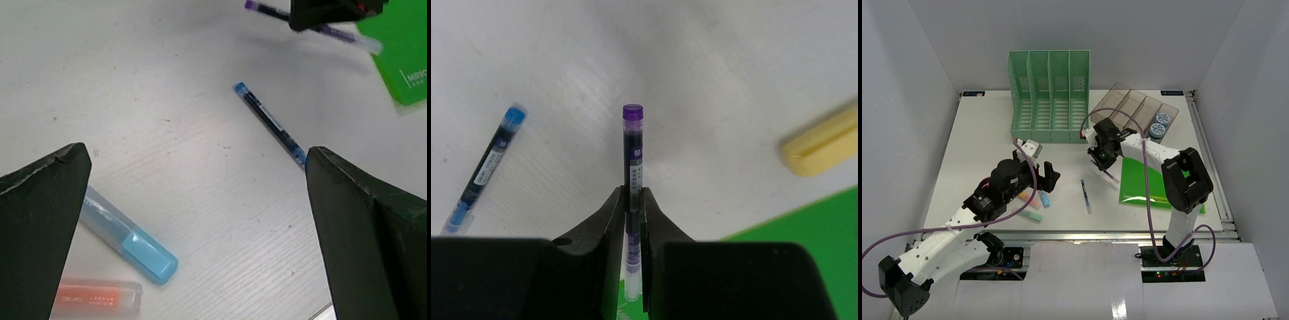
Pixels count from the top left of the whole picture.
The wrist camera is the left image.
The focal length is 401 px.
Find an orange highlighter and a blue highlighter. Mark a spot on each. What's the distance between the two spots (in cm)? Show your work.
Orange highlighter: at (97, 298), depth ~ 28.7 cm
Blue highlighter: at (131, 241), depth ~ 30.1 cm
Gap across the image ~ 4.3 cm
Depth gap = 30.1 - 28.7 = 1.4 cm
Distance = sqrt(gap across the image**2 + depth gap**2) = sqrt(4.3**2 + 1.4**2) = 4.5 cm
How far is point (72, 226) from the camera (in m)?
0.137
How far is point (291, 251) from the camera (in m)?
0.336
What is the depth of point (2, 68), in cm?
33.8
